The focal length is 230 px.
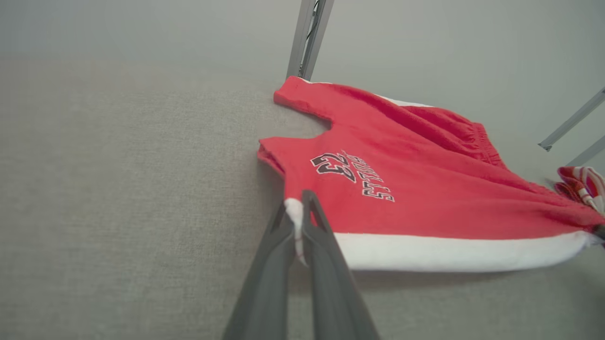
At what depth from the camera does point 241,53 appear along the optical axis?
57.9 centimetres

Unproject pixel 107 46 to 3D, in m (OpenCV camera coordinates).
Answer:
(-0.465, -0.313, 0.529)

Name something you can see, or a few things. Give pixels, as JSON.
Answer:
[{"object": "white band", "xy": [297, 215]}]

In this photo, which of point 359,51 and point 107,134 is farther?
point 359,51

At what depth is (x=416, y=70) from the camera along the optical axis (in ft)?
2.18

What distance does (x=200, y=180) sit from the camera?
0.19 metres

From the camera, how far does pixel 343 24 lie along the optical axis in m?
0.57

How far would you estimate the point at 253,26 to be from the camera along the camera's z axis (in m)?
0.54

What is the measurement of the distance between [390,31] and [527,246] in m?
0.60

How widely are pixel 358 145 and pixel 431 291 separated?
143mm

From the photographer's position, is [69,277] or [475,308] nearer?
[69,277]

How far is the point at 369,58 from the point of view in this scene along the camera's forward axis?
63.0cm

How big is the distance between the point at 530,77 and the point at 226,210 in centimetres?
100.5

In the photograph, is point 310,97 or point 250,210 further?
point 310,97

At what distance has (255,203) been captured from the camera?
18.7 centimetres

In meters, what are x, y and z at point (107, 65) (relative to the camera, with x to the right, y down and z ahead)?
(-0.245, -0.141, 0.280)

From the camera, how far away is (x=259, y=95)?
318 mm

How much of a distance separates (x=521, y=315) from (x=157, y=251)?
298 mm
